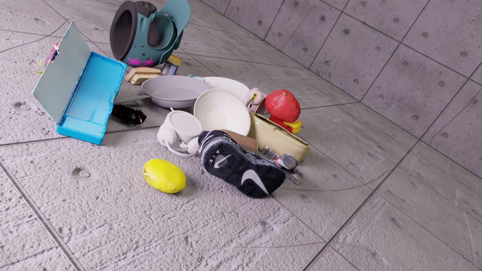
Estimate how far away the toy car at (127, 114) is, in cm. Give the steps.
Opposite edges: (112, 110), (145, 119)
Actual size across the view ≈ 8.4 cm
Size in pixels = √((145 - 112)² + (119 - 110)²) = 34 px
Focal length ≈ 350 px
Depth = focal length · actual size / size in pixels = 350 · 8.4 / 34 = 86.5 cm
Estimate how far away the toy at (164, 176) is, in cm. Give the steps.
Opposite edges: (142, 167), (185, 185)
Actual size across the view ≈ 9.5 cm
Size in pixels = √((185 - 142)² + (185 - 167)²) = 47 px
Depth = focal length · actual size / size in pixels = 350 · 9.5 / 47 = 70.7 cm
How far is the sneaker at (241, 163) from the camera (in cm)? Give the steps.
Opposite edges: (198, 136), (279, 186)
Actual size across the view ≈ 23.1 cm
Size in pixels = √((279 - 198)² + (186 - 136)²) = 95 px
Depth = focal length · actual size / size in pixels = 350 · 23.1 / 95 = 85.1 cm
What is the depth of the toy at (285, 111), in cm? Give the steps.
Opposite edges: (287, 90), (287, 130)
Actual size across the view ≈ 14.0 cm
Size in pixels = 130 - 90 = 40 px
Depth = focal length · actual size / size in pixels = 350 · 14.0 / 40 = 122.5 cm
